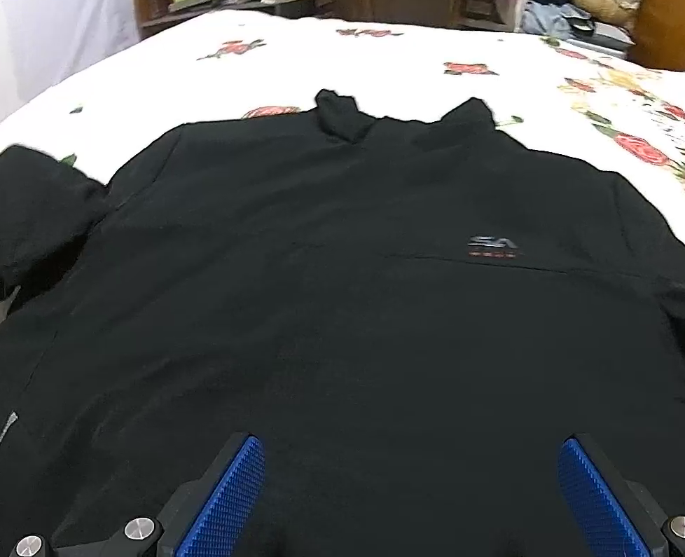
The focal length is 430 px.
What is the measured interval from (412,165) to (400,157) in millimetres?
15

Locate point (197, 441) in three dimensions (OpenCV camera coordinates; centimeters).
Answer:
(-7.2, 7.5, 18.8)

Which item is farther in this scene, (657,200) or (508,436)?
(657,200)

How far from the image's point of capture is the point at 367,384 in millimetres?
212

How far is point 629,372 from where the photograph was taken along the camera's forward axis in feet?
0.641

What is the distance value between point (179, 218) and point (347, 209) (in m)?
0.126

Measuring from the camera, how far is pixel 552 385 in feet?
0.650

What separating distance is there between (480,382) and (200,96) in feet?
2.016

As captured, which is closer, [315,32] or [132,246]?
[132,246]

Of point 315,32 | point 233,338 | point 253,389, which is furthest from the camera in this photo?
point 315,32

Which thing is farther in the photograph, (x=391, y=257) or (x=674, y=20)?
(x=674, y=20)

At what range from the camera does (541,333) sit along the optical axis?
0.219m

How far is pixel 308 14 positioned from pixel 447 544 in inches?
69.59

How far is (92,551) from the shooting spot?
6.5 cm

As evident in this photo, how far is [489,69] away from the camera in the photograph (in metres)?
0.713

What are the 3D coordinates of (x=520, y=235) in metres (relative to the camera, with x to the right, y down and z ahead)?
(0.124, -0.033, 0.287)

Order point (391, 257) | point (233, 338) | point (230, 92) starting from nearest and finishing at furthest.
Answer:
point (233, 338) < point (391, 257) < point (230, 92)

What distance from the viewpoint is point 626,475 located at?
158 millimetres

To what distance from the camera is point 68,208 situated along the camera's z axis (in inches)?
12.36

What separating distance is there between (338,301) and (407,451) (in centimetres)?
9.8

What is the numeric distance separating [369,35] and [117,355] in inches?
36.30

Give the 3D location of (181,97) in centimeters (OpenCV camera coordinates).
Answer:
(-26.6, -29.3, 62.1)

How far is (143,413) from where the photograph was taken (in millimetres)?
201
